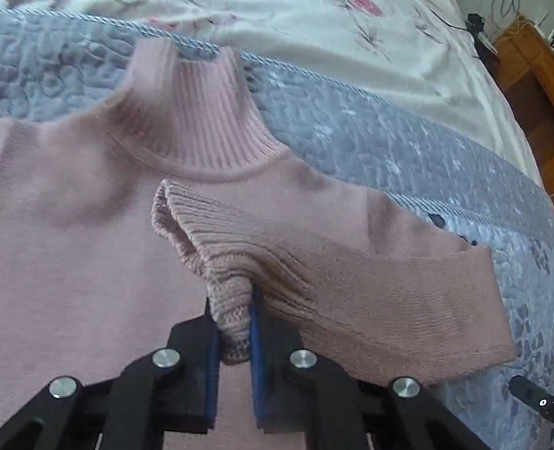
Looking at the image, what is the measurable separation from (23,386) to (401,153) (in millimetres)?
439

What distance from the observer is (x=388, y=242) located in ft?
1.044

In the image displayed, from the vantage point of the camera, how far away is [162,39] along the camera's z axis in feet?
0.949

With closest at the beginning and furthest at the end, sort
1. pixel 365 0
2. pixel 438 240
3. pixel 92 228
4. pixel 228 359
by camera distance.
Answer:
pixel 228 359 < pixel 92 228 < pixel 438 240 < pixel 365 0

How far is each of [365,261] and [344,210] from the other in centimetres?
10.1

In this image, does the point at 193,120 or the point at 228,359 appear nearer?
the point at 228,359

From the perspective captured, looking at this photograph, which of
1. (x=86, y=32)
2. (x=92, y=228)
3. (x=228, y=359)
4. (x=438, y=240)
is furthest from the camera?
(x=438, y=240)

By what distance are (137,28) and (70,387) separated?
36.5cm

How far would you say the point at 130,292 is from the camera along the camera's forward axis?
207 millimetres

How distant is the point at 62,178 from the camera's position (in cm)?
21.3

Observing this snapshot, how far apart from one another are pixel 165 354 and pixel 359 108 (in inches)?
15.60

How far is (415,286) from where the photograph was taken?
0.229 meters

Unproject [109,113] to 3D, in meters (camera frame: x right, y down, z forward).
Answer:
(-0.122, -0.083, 0.215)

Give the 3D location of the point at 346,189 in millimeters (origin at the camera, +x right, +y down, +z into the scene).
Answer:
(68, -34, 323)

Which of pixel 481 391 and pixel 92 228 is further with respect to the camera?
pixel 481 391

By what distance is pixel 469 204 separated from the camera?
1.335ft

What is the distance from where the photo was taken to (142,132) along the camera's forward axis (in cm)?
24.0

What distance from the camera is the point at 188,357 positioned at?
0.082m

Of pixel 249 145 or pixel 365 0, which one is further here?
pixel 365 0

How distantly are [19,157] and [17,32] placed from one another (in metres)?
0.157

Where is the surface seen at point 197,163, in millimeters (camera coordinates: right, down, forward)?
(-67, -53, 276)

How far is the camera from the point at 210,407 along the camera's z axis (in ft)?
0.227

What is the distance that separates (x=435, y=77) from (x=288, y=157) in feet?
1.467
